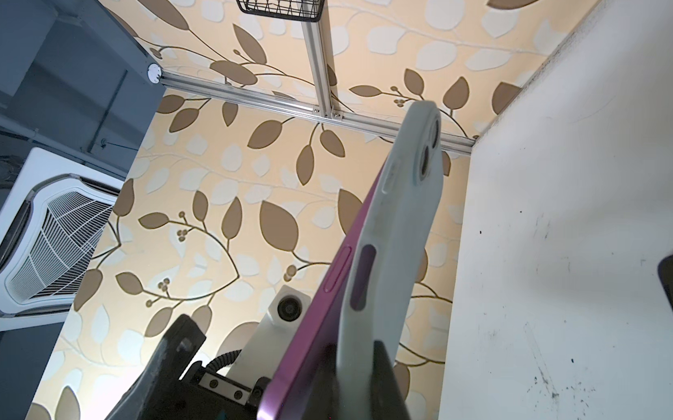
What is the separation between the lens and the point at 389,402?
0.227 ft

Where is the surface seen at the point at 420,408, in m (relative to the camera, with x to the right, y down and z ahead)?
(0.203, 0.443, 0.648)

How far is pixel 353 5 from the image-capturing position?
0.466 m

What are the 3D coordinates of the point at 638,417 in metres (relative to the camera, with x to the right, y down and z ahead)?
(0.228, 0.148, 0.194)

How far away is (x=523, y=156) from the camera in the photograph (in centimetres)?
43.6

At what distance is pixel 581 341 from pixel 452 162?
0.579 meters

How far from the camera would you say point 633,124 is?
0.791ft

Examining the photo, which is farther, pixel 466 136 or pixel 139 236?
pixel 139 236

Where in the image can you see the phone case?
[397,234]

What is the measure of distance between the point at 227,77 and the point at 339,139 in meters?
0.361

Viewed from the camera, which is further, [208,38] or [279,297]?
[208,38]

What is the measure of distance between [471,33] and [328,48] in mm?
284

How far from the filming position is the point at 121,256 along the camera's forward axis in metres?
0.787

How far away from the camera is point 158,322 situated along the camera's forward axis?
742 mm

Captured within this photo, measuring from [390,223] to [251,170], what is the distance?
2.534ft

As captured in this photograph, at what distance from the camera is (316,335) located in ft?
0.295

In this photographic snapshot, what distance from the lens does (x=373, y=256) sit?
0.091 meters
